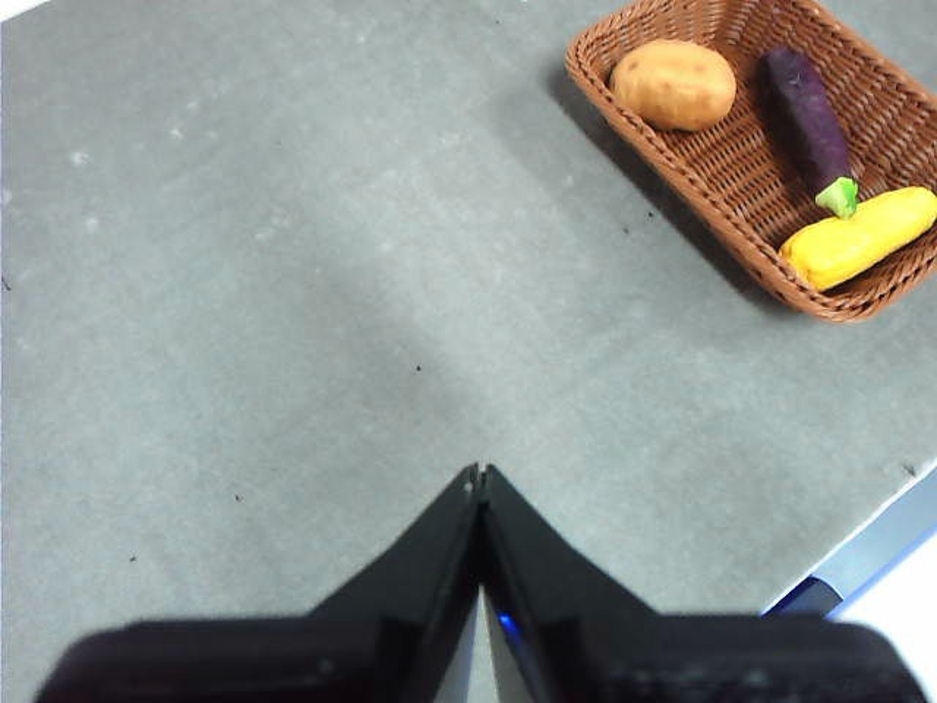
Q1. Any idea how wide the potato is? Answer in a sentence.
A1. It measures about 6.6 cm.

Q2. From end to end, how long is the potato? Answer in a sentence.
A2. It's 9.4 cm long.

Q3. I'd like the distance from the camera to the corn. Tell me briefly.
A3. Looks like 44.0 cm.

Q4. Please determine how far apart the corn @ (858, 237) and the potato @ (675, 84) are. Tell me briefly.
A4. Roughly 16.9 cm in a straight line.

